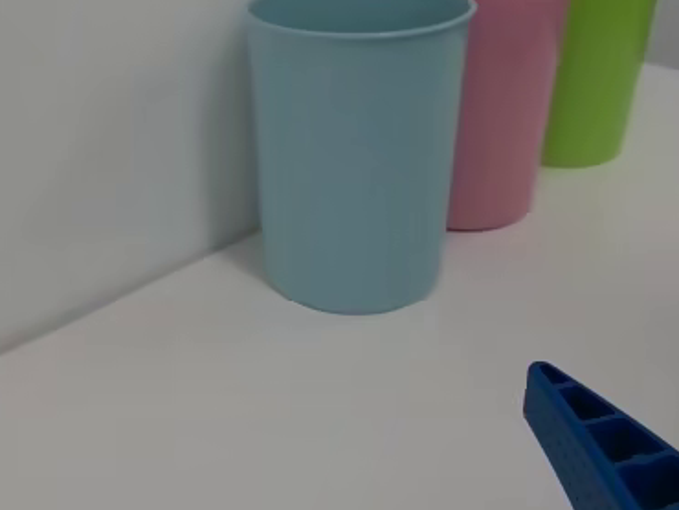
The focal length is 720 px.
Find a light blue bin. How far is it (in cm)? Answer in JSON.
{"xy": [356, 142], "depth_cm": 48.8}
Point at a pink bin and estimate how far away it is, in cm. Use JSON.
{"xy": [492, 85], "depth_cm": 58.7}
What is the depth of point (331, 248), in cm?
53.3
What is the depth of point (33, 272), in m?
0.539
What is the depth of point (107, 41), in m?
0.514
